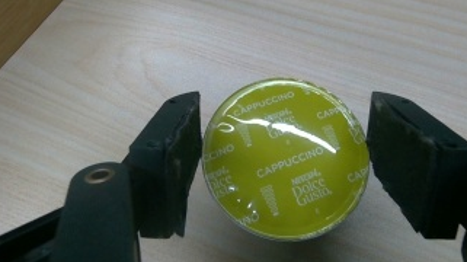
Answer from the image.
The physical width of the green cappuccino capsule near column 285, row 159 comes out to 0.045 meters.
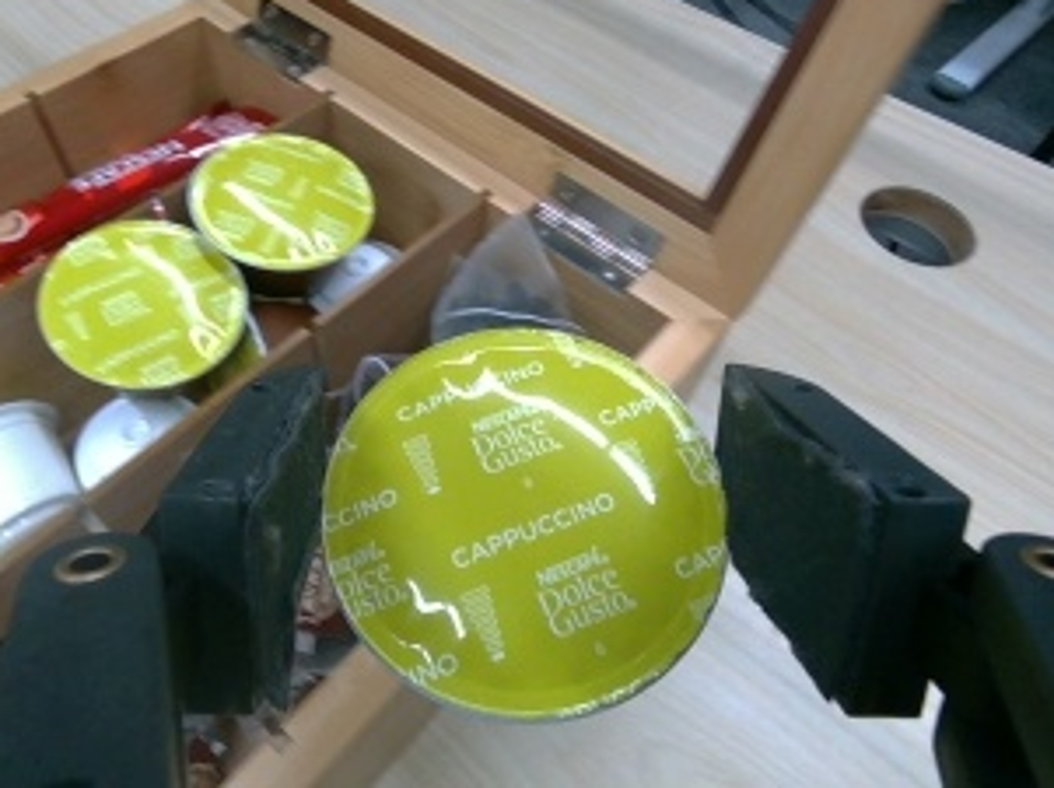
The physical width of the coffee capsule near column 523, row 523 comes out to 0.046 meters.
